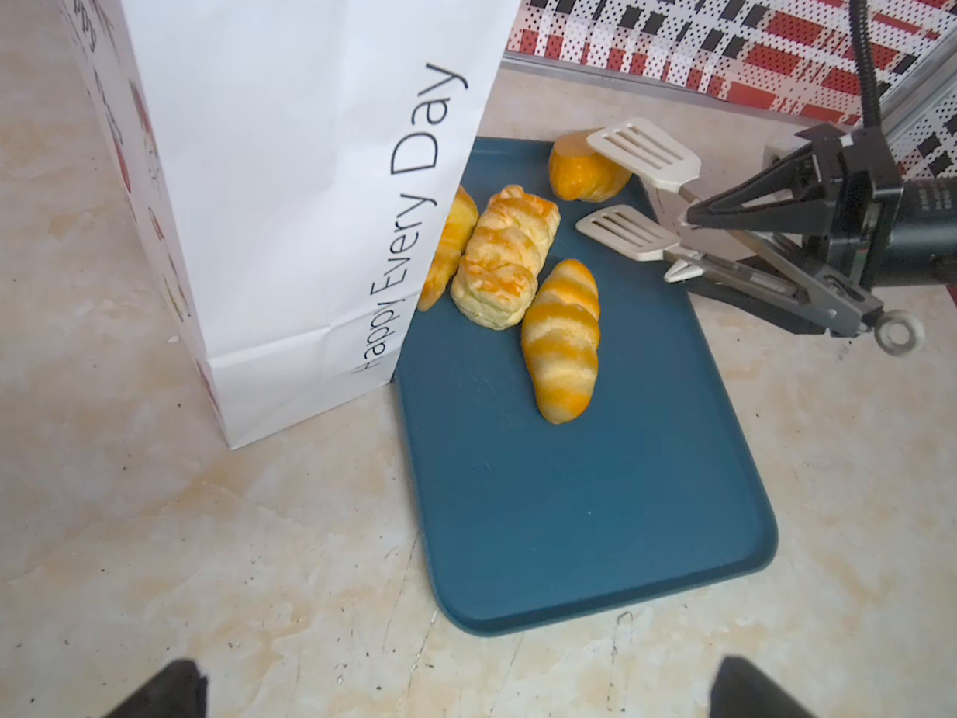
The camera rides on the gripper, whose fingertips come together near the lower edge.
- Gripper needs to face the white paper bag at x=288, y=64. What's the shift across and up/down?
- Left by 0.043 m, up by 0.098 m
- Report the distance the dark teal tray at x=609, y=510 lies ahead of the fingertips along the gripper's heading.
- 0.234 m
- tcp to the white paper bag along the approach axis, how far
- 0.098 m
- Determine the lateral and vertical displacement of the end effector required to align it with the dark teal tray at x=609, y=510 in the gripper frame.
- Right by 0.111 m, down by 0.148 m
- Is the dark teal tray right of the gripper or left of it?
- Right
